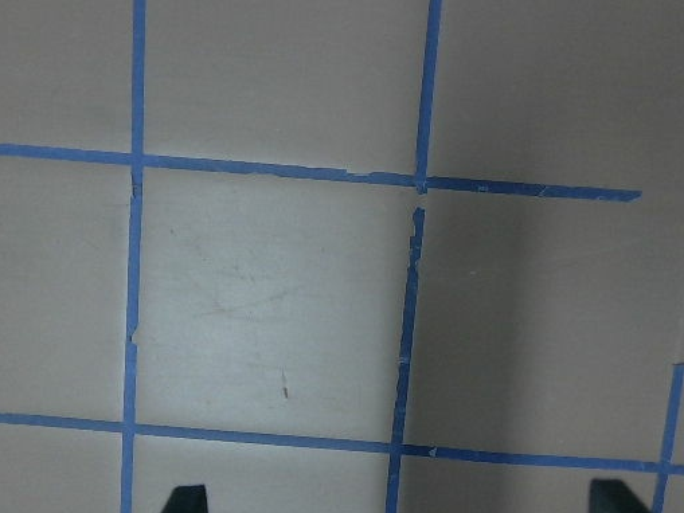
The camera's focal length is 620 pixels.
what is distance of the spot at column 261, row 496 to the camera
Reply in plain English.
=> I'd say 56.3cm.
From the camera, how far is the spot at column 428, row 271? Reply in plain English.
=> About 53.7cm from the camera.
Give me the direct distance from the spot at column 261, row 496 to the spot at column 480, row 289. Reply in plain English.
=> 27.2cm
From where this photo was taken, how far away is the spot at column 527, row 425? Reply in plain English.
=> The spot at column 527, row 425 sits about 55.2cm away.
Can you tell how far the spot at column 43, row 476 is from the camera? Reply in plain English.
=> Its depth is about 56.4cm.
